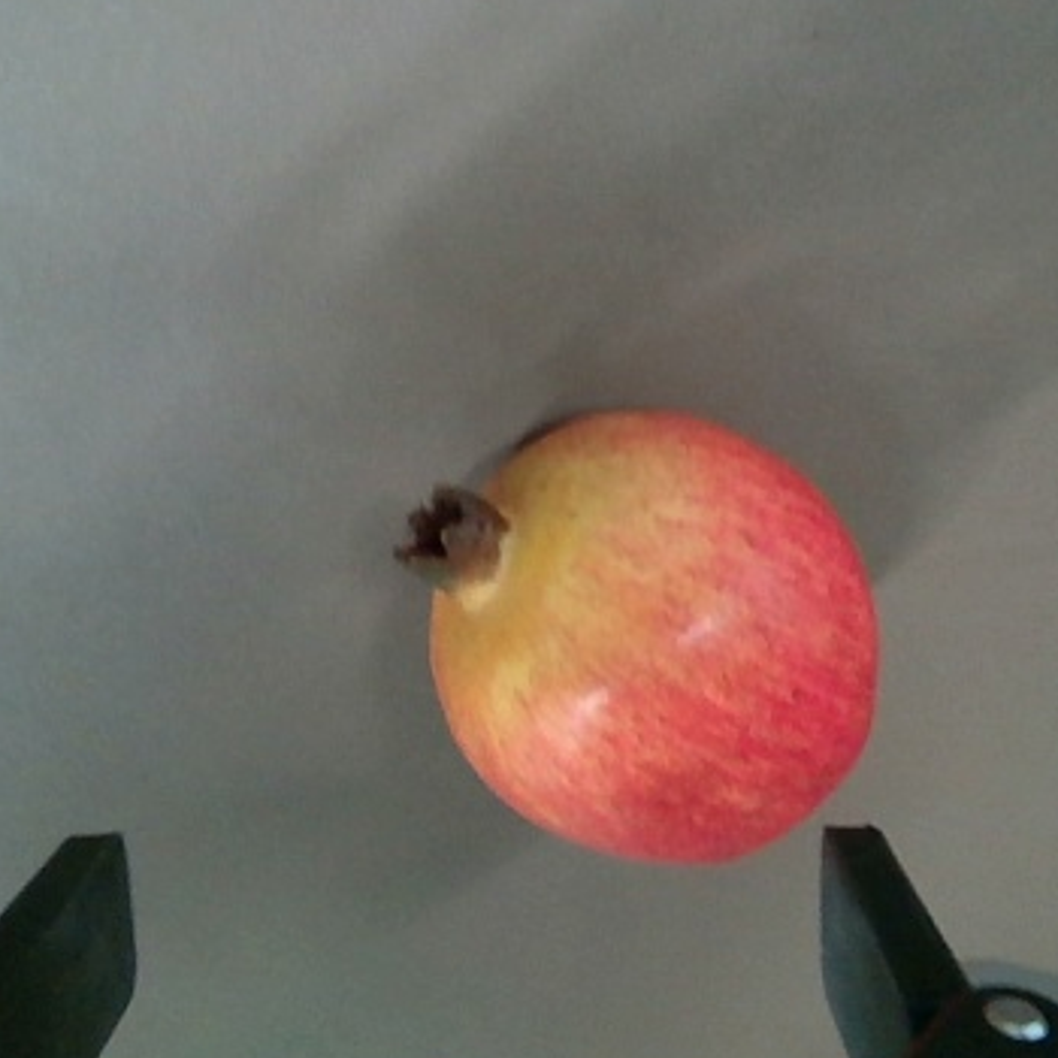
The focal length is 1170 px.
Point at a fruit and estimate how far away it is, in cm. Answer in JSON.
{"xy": [651, 603], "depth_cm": 17.1}
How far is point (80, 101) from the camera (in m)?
0.193
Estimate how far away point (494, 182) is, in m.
0.205
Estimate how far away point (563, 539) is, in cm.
17.9
